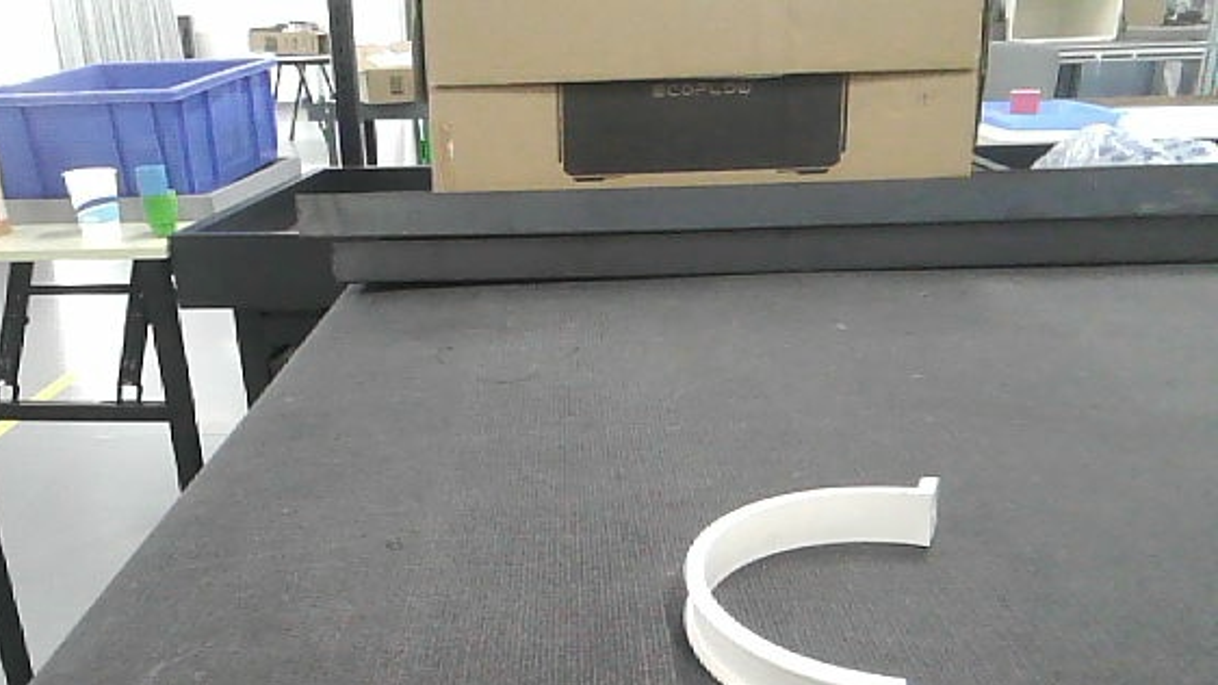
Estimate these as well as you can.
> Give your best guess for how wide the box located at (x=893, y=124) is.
Around 0.3ft
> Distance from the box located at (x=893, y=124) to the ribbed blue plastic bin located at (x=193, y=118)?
Around 3.7ft
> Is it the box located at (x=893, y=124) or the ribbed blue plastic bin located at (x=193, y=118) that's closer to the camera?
The box
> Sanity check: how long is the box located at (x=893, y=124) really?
Around 1.6ft
